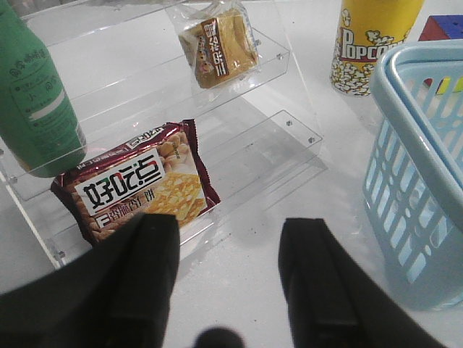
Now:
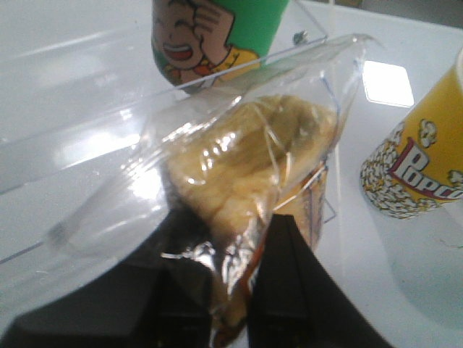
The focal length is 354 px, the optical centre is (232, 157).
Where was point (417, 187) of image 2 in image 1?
[356, 57]
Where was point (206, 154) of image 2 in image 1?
out of view
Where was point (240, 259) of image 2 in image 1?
out of view
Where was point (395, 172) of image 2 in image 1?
[342, 56]
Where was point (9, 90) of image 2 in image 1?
[96, 74]
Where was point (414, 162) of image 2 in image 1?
[347, 40]
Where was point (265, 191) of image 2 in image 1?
out of view
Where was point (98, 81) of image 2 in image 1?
[147, 62]
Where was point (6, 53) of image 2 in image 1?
[90, 58]
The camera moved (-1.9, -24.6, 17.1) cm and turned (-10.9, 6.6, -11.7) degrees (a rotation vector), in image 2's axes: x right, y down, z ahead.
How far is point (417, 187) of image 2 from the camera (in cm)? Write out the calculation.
Match in image 1: (356, 57)
Lens distortion: small
With the camera's turn undone = (356, 57) rotated by (10.9, -6.6, 11.7) degrees = (344, 10)
Disparity in y = 10 - 187 = -177 px
Pixels from centre = 10 - 157 = -147 px
Depth = (focal length * move down - pixels from centre * move ahead) / disparity = (354 * (-24.6) - (-147) * 17.1) / (-177) = (-8708.4 - (-2513.7)) / (-177) = -6194.7 / (-177) = 35.0 cm
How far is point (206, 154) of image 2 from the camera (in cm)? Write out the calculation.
Match in image 1: out of view, so can't triangulate
Estimated depth ~ 12.4 cm
